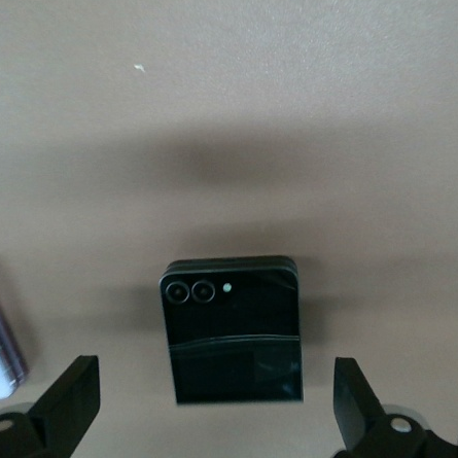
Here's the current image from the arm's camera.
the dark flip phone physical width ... 68 millimeters
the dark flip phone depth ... 207 millimeters
